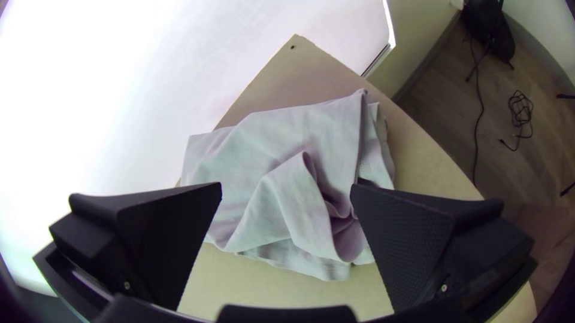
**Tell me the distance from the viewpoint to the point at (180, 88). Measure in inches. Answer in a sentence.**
The point at (180, 88) sits 11.7 in from the camera.

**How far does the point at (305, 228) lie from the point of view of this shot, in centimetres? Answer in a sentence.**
The camera sees the point at (305, 228) at a depth of 14.0 cm.

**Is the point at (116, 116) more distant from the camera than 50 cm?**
No.

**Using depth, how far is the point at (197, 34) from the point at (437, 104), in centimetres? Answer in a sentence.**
The point at (437, 104) lies at a distance from the point at (197, 34) of about 104.2 cm.

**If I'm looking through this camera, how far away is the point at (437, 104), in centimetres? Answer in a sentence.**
The camera sees the point at (437, 104) at a depth of 81.3 cm.

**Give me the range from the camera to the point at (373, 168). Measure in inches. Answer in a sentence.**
From where the picture was taken, the point at (373, 168) is about 5.9 in away.

